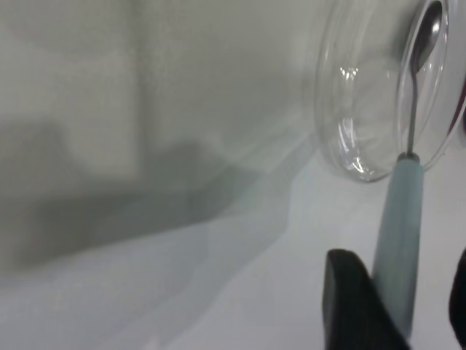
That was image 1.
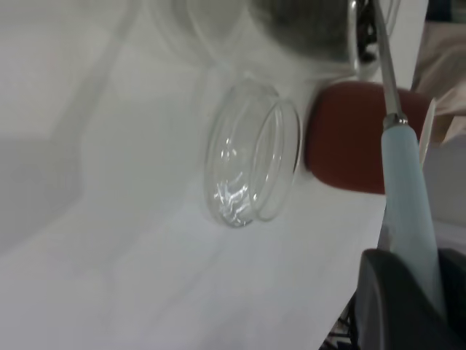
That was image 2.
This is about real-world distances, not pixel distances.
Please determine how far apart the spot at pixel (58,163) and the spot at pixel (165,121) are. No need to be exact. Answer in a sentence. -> My estimate is 6 centimetres.
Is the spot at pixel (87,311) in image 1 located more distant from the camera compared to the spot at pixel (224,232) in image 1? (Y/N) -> N
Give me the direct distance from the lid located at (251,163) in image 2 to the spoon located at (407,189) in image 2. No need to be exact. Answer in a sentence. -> It comes to 17 centimetres.
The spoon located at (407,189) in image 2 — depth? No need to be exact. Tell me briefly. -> Maybe 12 centimetres.
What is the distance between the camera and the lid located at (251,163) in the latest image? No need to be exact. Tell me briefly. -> Around 29 centimetres.
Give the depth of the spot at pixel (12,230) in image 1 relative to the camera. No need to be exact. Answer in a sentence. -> I'd say 9 centimetres.
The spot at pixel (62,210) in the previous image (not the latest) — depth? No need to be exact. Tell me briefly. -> Close to 10 centimetres.
